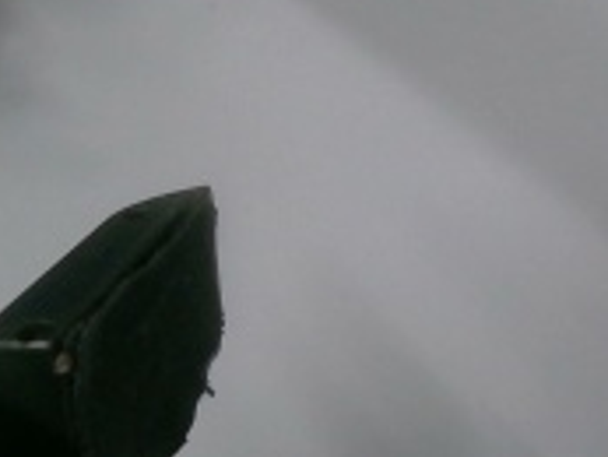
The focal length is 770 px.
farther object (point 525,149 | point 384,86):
point 384,86
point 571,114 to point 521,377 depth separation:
44 millimetres
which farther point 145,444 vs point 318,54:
point 318,54
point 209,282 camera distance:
90 millimetres
